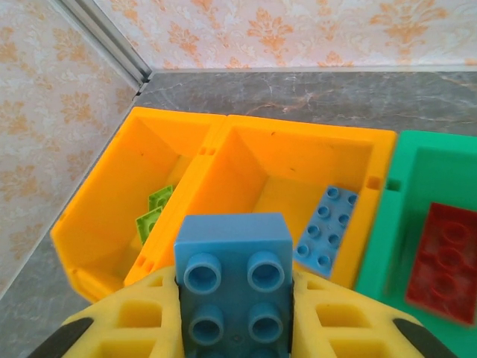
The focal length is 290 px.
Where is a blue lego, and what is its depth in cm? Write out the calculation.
Position in the image: (234, 260)
Opposite edges: (178, 285), (291, 285)
Apparent size = 291 - 178 = 113 px
True size ≈ 3.1 cm
Depth = focal length * true size / apparent size = 290 * 3.1 / 113 = 8.0 cm
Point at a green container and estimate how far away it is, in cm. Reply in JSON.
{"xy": [434, 164], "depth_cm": 15.3}
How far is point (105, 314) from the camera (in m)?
0.065
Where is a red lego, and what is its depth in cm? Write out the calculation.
Position in the image: (443, 283)
Opposite edges: (438, 313), (462, 208)
Apparent size = sqrt((462 - 438)^2 + (313 - 208)^2) = 108 px
True size ≈ 6.2 cm
Depth = focal length * true size / apparent size = 290 * 6.2 / 108 = 16.6 cm
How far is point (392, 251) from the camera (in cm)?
13.5
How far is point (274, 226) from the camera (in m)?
0.083
